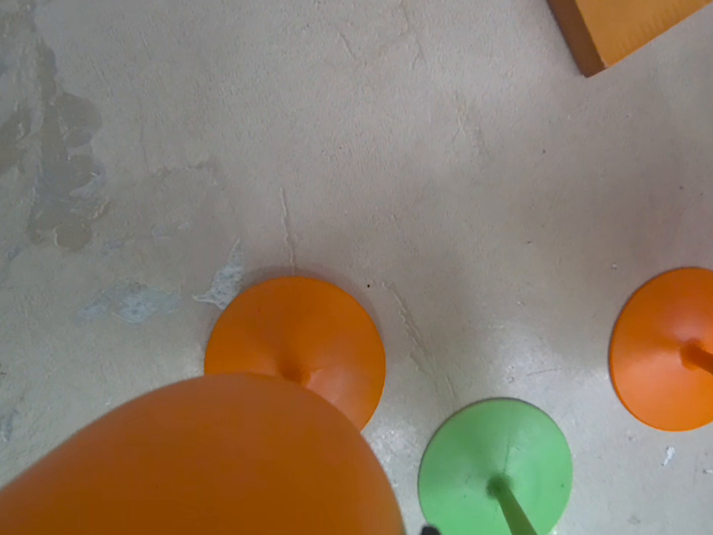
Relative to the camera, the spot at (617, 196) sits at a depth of 0.21 metres.
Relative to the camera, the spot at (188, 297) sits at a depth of 0.22 metres.
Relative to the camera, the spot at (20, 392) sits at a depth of 0.23 metres.
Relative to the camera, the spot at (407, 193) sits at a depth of 0.21 metres.
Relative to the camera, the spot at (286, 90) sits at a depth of 0.21 metres.
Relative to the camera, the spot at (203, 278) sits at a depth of 0.22 metres.
